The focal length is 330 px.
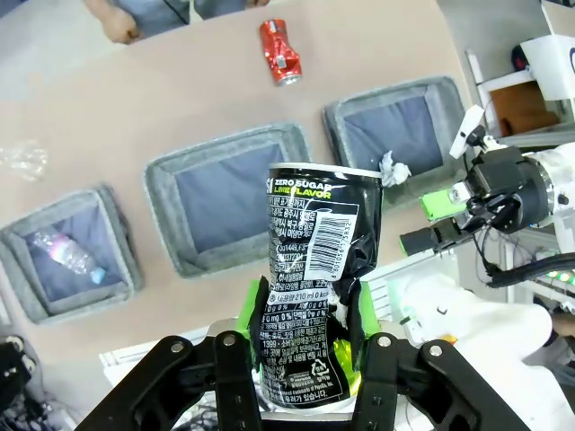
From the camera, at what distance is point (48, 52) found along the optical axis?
1.189m

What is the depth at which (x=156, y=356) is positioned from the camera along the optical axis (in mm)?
99

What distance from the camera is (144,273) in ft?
1.969

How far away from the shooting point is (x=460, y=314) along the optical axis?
650 millimetres

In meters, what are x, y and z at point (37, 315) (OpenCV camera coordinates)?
(-0.538, 0.202, 0.519)

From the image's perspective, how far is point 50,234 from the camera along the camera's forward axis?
1.700ft

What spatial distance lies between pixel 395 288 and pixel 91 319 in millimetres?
766

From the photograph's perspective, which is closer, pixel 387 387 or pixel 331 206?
pixel 387 387

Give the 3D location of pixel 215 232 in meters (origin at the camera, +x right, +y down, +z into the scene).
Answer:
(-0.145, 0.022, 0.608)

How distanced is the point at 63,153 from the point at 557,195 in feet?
2.628

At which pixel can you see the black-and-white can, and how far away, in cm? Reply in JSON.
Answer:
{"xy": [314, 260], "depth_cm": 12.7}

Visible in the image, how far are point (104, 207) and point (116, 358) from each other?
50.1 cm

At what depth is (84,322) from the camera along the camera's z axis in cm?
58.8

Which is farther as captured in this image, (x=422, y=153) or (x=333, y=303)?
(x=422, y=153)

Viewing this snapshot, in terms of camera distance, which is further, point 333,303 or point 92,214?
point 92,214

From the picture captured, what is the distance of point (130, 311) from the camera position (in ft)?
1.985

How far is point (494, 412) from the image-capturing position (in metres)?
0.070

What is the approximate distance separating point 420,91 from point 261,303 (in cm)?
65.6
